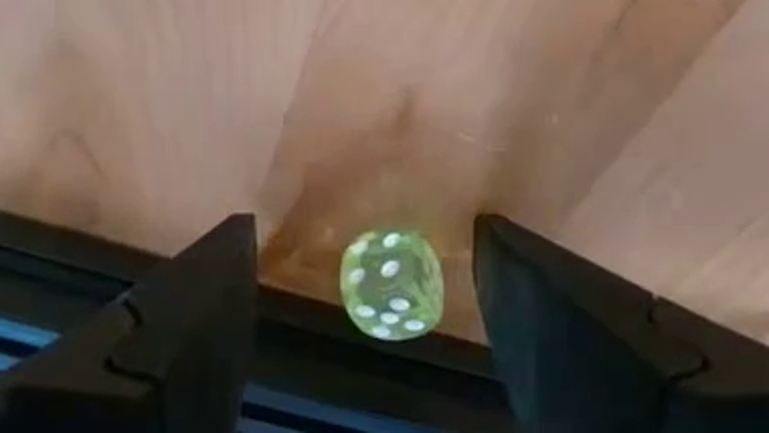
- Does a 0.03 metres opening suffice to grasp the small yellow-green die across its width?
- Yes
